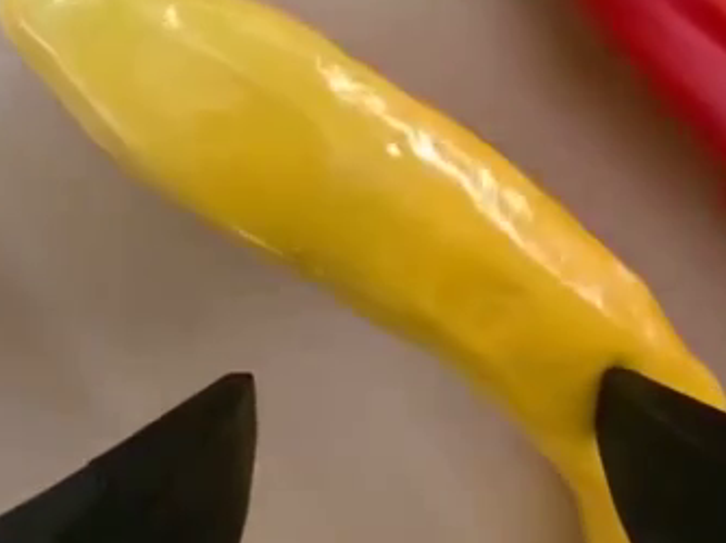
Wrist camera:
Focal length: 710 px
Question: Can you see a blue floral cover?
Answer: nope

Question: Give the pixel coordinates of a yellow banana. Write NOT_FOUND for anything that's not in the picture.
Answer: column 370, row 205

